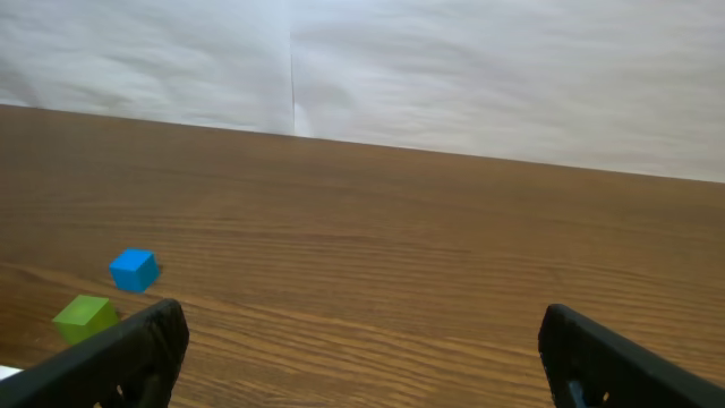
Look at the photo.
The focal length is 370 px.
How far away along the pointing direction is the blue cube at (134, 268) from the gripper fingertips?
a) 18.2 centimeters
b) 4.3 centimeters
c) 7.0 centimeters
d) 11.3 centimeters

a

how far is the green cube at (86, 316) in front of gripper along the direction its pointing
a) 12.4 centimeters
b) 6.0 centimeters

a

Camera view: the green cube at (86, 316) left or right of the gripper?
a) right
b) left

b

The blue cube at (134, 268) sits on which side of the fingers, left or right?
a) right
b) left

b

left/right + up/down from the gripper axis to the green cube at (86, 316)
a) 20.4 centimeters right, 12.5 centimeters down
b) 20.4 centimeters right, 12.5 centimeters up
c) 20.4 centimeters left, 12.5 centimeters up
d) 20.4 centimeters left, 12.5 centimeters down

d

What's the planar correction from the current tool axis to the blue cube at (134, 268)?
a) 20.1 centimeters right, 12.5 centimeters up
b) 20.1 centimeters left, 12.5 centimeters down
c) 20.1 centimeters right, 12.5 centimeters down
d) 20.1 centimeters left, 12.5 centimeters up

b

